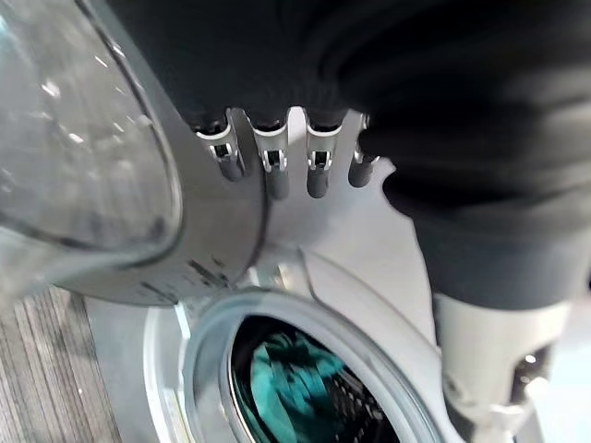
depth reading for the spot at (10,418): 42.1 cm
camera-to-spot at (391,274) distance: 21.8 cm
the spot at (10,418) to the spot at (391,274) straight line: 59.4 cm
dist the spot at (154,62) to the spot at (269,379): 48.6 cm
